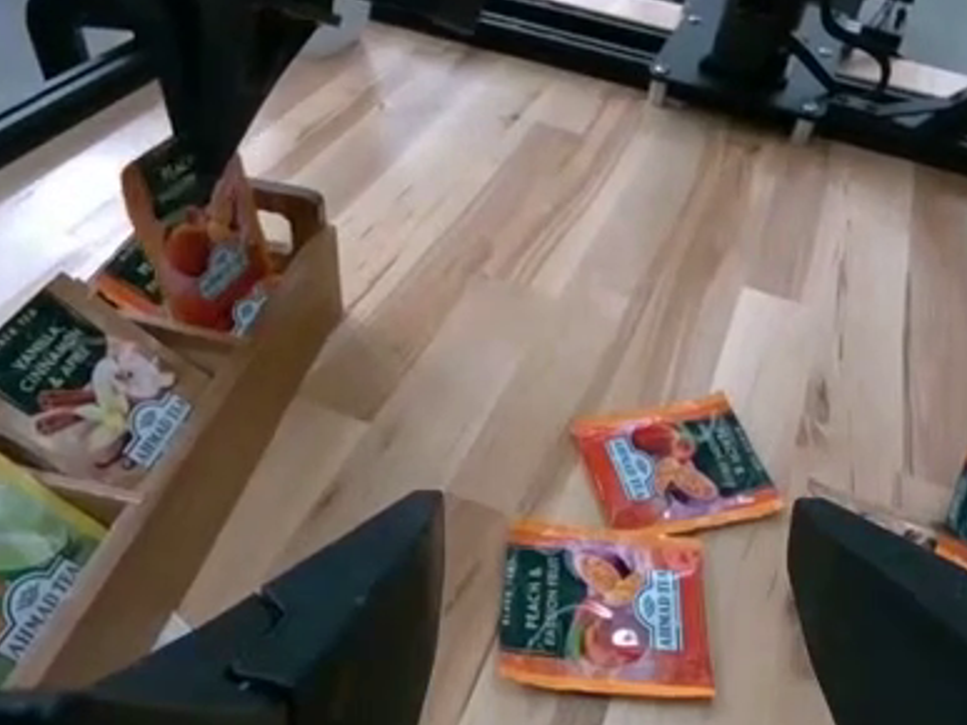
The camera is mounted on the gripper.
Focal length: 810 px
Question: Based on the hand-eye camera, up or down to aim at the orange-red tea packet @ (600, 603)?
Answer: Down in the wrist-cam view.

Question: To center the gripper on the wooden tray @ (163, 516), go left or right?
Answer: Left for the wooden tray @ (163, 516).

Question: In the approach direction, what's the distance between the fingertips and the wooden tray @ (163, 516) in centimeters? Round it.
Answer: 13 cm ahead.

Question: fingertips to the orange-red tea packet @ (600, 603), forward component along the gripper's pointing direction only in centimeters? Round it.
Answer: 15 cm or so.

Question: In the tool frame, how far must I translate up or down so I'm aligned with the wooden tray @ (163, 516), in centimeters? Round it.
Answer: The gripper should go 7 cm down.

